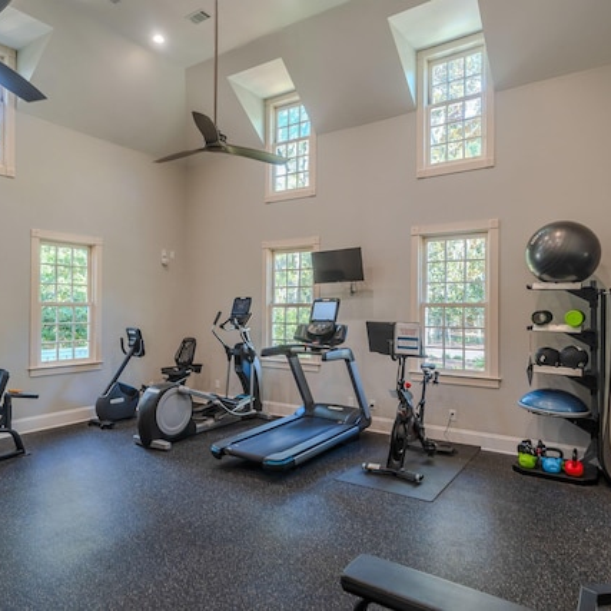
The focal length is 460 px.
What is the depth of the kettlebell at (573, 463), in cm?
432.8
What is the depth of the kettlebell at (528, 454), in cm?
458.6
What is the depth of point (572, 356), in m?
4.46
